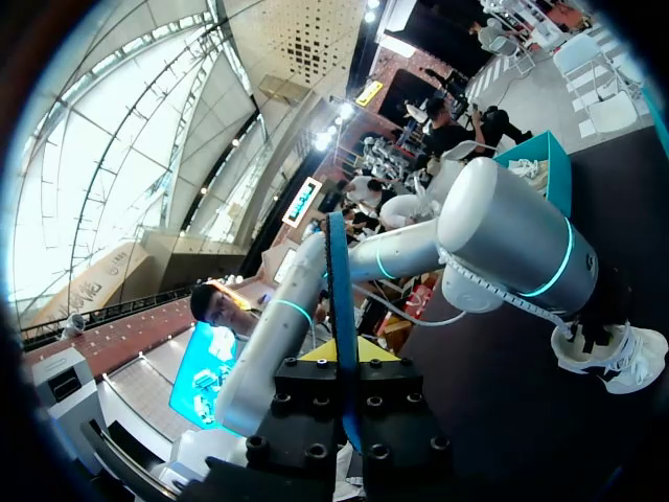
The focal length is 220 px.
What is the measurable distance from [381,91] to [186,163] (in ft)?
18.086

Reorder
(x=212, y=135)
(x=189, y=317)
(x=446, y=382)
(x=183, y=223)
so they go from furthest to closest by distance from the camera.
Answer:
1. (x=183, y=223)
2. (x=212, y=135)
3. (x=189, y=317)
4. (x=446, y=382)

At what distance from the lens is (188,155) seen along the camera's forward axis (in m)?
3.699

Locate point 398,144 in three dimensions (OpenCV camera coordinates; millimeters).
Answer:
(1351, -3097, 5401)

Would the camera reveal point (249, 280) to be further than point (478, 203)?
Yes

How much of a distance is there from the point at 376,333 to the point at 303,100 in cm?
641.9

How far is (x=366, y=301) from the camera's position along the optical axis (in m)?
2.690

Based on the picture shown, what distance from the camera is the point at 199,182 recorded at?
4.470 m

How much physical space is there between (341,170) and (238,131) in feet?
12.206

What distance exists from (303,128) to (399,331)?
6622 mm

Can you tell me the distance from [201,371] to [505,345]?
1.765 m

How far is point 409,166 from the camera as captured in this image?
15.071 ft

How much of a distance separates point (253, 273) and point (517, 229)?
8459mm

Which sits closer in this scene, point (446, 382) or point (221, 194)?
point (446, 382)

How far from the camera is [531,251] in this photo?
0.433 feet

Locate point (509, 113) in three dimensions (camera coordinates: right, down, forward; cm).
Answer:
(233.1, -209.7, 203.9)

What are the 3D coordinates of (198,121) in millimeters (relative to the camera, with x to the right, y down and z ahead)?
(-3452, -3082, 3396)

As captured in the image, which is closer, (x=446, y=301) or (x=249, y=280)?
(x=446, y=301)

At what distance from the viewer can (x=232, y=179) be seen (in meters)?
5.590

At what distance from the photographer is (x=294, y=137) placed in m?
6.043

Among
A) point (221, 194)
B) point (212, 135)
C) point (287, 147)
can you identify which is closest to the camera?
point (212, 135)

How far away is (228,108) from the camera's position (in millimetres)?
3992

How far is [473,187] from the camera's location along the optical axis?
0.146m
